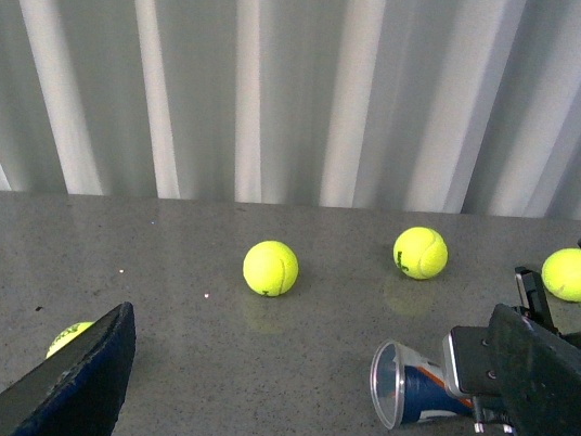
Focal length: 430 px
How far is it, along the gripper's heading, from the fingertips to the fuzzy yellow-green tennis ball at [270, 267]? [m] 0.34
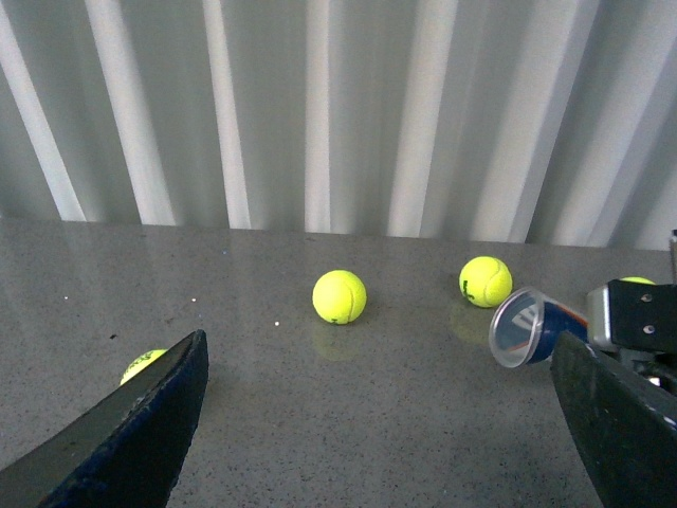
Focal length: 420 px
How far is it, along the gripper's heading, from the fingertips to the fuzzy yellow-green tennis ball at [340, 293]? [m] 0.34
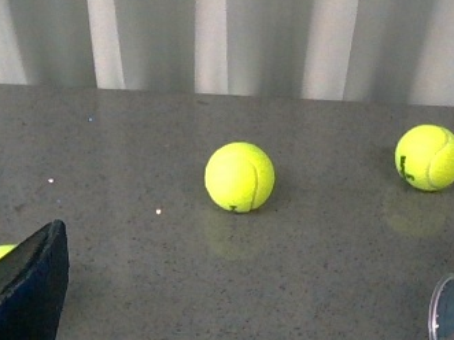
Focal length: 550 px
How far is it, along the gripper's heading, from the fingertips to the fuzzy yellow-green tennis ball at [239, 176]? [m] 0.34
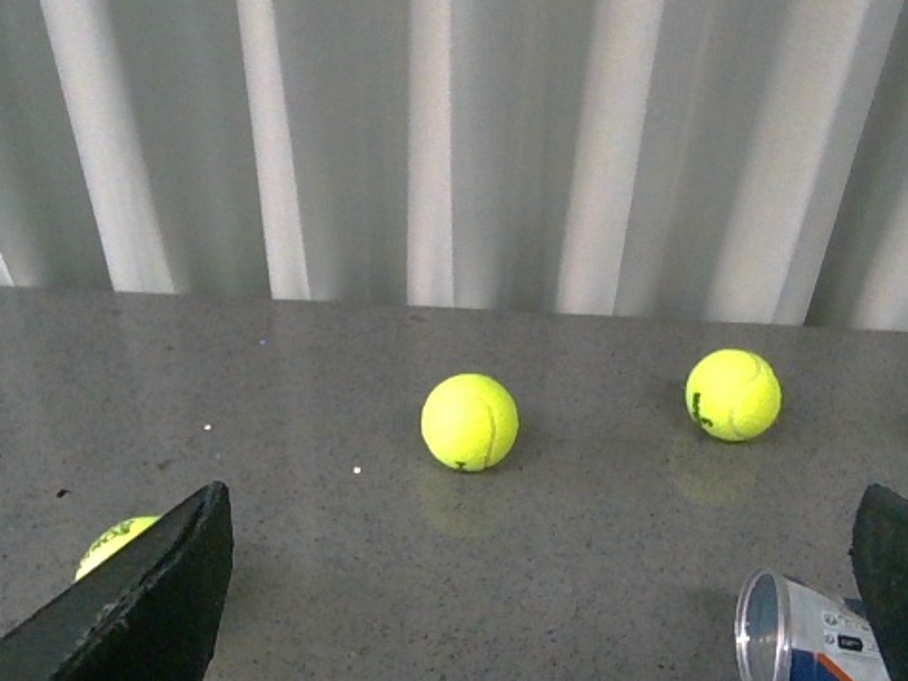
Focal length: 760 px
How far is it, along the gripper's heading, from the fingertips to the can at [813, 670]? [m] 0.15
